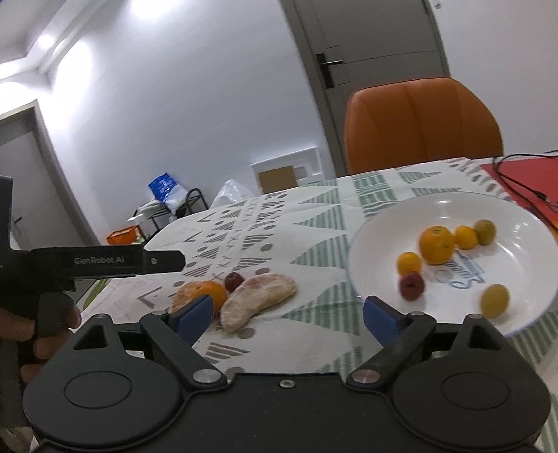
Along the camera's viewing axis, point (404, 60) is 1.261 m out.
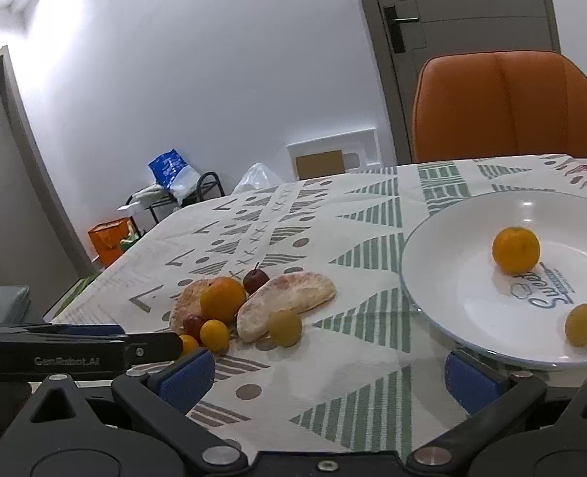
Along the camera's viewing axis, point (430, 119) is 0.643 m out.
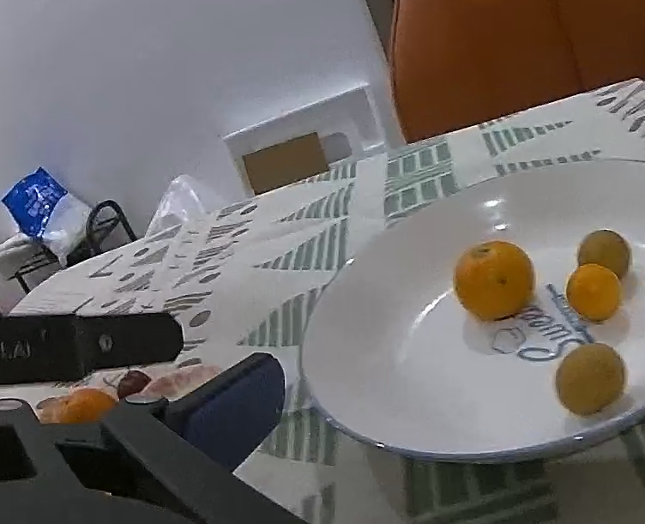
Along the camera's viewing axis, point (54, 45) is 1.843 m out.
